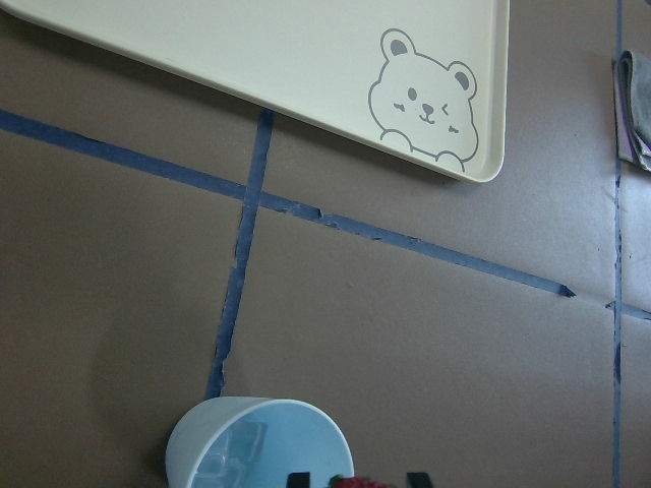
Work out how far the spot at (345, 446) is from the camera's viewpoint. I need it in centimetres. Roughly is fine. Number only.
21
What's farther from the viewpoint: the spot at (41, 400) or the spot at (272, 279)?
spot at (272, 279)
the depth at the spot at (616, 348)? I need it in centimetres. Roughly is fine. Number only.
46
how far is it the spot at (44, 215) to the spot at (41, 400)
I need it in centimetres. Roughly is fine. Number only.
9
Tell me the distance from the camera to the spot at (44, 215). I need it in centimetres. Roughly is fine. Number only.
24
